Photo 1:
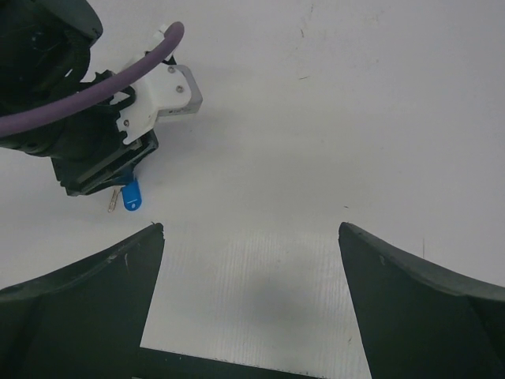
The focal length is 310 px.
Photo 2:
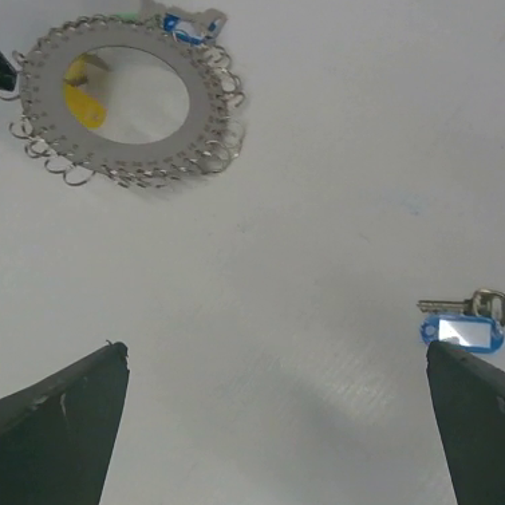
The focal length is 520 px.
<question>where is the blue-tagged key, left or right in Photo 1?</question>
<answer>left</answer>
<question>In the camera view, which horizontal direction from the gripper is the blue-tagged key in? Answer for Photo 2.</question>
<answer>right</answer>
